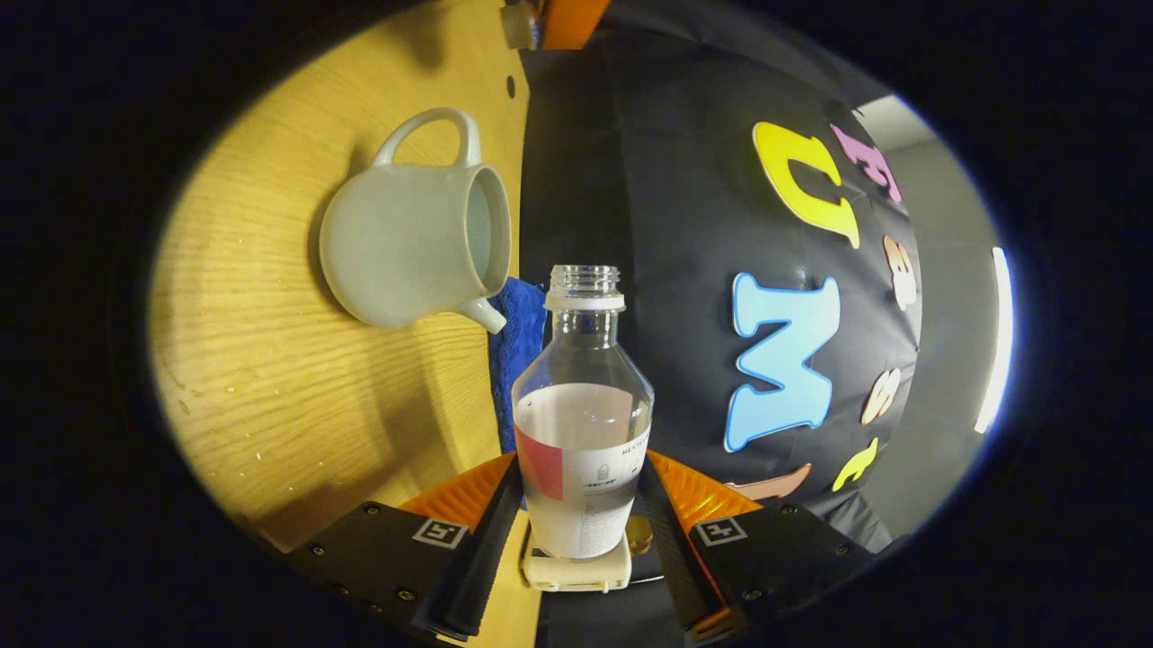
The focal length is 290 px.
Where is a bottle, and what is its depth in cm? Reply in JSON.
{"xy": [582, 390], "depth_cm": 9.2}
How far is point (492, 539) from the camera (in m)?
0.069
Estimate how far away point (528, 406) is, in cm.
9.5
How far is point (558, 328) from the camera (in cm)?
10.4
